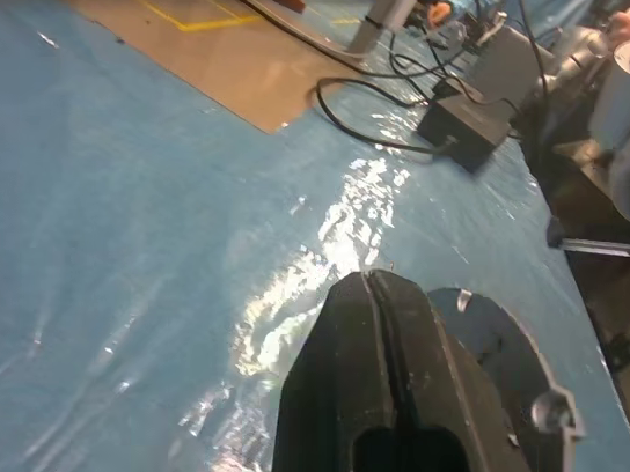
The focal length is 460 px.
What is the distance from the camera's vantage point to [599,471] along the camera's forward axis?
0.26 metres

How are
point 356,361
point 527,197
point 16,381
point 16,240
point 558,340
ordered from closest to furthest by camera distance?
1. point 356,361
2. point 16,381
3. point 16,240
4. point 558,340
5. point 527,197

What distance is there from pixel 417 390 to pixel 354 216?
0.947 ft

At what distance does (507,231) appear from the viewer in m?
0.48

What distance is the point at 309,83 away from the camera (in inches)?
20.60

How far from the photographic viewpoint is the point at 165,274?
0.706 feet

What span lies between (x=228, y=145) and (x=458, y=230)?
22.1 centimetres

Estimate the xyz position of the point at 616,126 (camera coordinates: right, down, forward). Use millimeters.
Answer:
(137, -50, 206)

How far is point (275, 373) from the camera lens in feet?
0.67

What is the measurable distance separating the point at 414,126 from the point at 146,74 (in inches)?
13.85

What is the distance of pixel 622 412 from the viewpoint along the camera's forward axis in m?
0.33

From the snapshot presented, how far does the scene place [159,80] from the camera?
359mm

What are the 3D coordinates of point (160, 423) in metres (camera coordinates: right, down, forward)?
(-0.056, 0.068, 0.163)

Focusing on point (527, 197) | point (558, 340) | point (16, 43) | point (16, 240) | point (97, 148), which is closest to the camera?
point (16, 240)

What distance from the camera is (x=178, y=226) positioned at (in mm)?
245

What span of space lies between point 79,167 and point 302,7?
0.67 metres

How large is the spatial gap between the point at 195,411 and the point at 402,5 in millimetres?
670

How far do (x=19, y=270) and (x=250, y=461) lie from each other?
118 mm

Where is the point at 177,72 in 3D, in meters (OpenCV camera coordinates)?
(-0.115, -0.137, 0.384)

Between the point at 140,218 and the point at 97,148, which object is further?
the point at 97,148

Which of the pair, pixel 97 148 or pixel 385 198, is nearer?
pixel 97 148

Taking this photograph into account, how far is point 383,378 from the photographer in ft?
0.21

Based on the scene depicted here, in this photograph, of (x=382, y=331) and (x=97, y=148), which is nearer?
(x=382, y=331)
